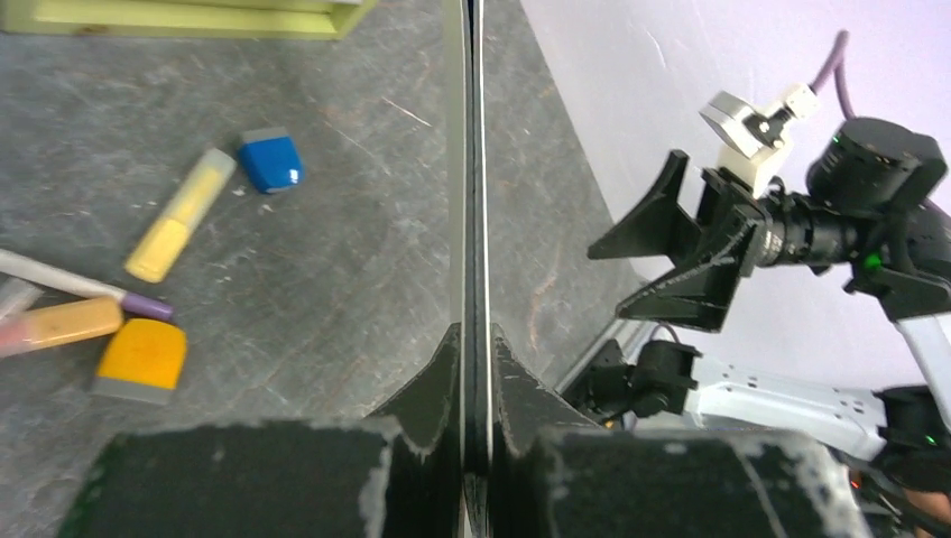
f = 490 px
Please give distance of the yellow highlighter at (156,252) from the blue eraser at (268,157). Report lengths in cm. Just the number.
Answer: 11.9
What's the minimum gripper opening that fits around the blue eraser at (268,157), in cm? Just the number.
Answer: 4.5
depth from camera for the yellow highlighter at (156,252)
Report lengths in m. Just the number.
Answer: 0.336
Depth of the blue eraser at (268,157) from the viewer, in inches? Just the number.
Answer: 16.0
